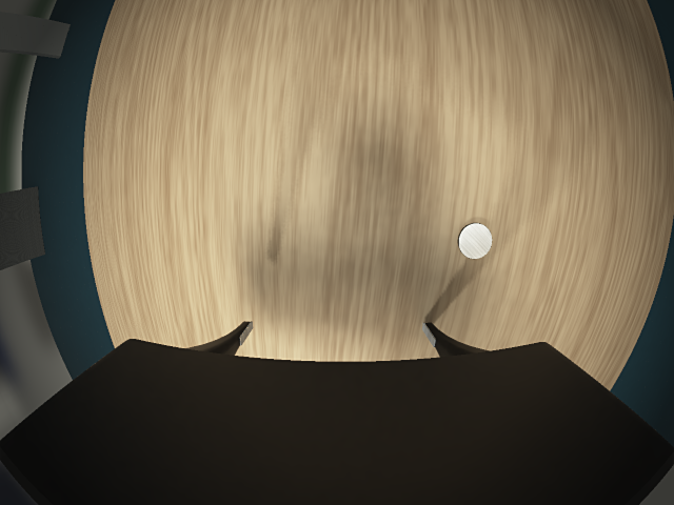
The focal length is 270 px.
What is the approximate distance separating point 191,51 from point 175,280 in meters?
0.165

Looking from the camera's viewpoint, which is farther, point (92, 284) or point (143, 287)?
point (92, 284)

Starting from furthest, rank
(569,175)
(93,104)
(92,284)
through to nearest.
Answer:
(92,284)
(93,104)
(569,175)

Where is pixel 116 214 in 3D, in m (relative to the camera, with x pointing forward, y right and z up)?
(0.174, -0.192, 0.033)

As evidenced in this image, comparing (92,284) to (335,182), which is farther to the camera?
(92,284)

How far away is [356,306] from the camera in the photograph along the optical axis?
0.470 feet

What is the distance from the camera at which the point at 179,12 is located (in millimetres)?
117

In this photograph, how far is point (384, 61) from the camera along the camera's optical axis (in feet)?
0.351

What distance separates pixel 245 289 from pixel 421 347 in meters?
0.111

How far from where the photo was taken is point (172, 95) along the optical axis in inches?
5.33

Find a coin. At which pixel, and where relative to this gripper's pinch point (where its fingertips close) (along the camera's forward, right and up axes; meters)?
(475, 240), offset (-0.018, 0.067, 0.046)

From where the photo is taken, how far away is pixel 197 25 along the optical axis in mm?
118

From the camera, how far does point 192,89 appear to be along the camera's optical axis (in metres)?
0.132

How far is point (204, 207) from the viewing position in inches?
5.89

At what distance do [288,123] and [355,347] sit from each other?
0.131 metres

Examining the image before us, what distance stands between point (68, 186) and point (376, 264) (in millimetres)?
2284

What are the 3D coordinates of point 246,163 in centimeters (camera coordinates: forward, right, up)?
(13.6, -5.0, 4.9)

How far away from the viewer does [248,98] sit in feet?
0.415
